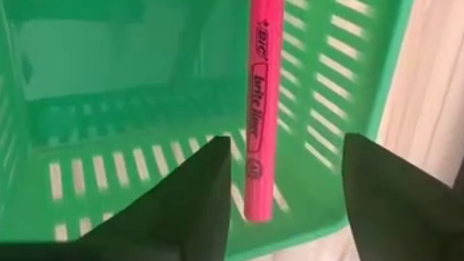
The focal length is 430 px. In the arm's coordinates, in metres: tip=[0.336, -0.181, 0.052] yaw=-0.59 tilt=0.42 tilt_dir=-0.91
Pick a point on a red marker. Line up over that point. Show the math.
Red marker: pixel (265, 12)
Where the gripper would land: (254, 111)
Error right in the picture ≈ 0.006 m
Error up in the picture ≈ 0.028 m
Picture right, in the arm's axes = (cos(yaw), sin(yaw)) = (cos(-0.59), sin(-0.59)) = (0.831, -0.556)
Picture up, in the arm's axes = (-sin(yaw), cos(yaw)) = (0.556, 0.831)
Move = error right · picture right + error up · picture up = 0.006 · (0.831, -0.556) + 0.028 · (0.556, 0.831) = (0.021, 0.020) m
New position = tip + move = (0.336, -0.181) + (0.021, 0.020) = (0.357, -0.161) m
Length of the move = √(0.021² + 0.020²) = 0.029 m
Lined up to begin with (within 0.02 m)? 0.029 ≥ 0.02, so no
